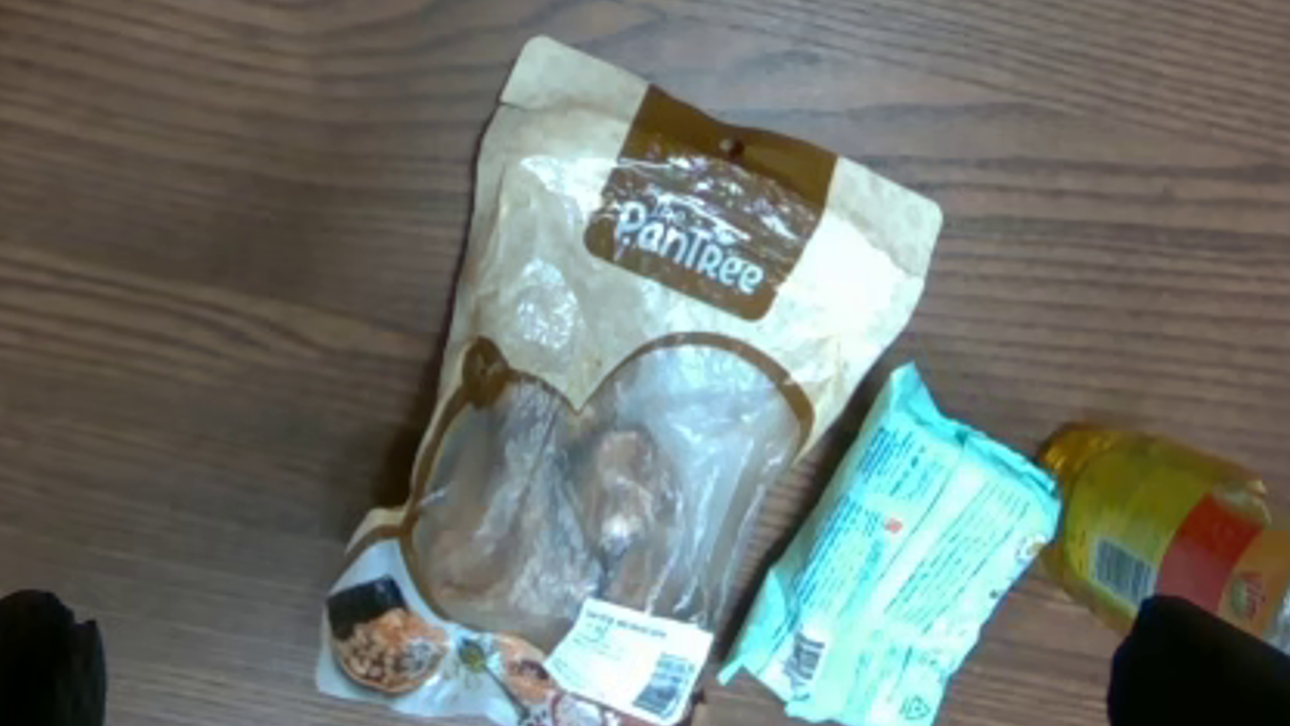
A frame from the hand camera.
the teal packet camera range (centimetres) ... 34
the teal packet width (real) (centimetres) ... 7
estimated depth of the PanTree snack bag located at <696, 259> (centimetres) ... 33
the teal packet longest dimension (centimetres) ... 12
